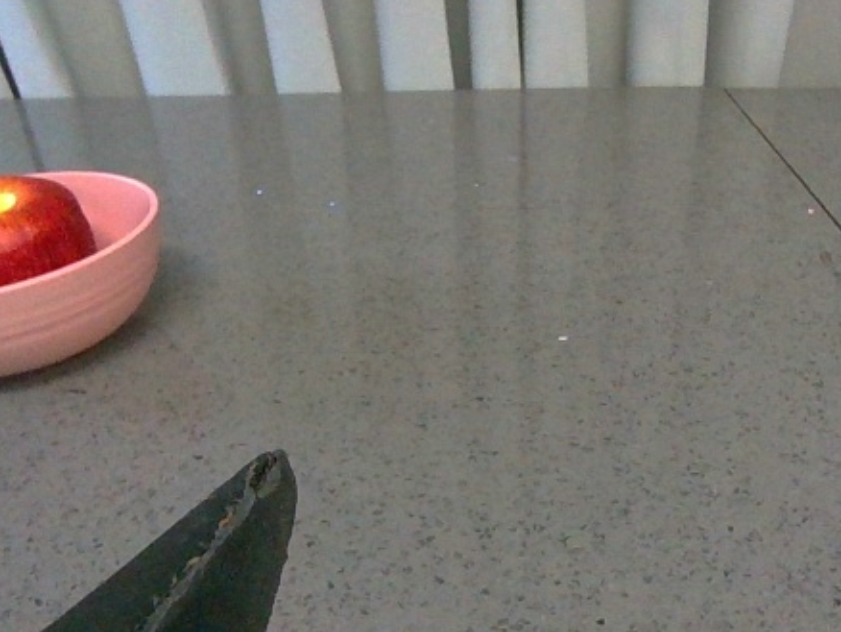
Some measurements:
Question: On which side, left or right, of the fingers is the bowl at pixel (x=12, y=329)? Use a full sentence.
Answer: Relative to my fingers, the bowl at pixel (x=12, y=329) is on my left.

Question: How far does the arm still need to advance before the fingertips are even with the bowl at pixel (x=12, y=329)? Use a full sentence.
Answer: Projected onto the approach axis, the distance from the fingertips to the bowl at pixel (x=12, y=329) comes to 16.6 cm.

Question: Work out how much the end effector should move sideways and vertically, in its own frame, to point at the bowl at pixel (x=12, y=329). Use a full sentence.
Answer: To center the bowl at pixel (x=12, y=329) on the tool axis, the gripper moves 20.1 cm left and 8.6 cm down.

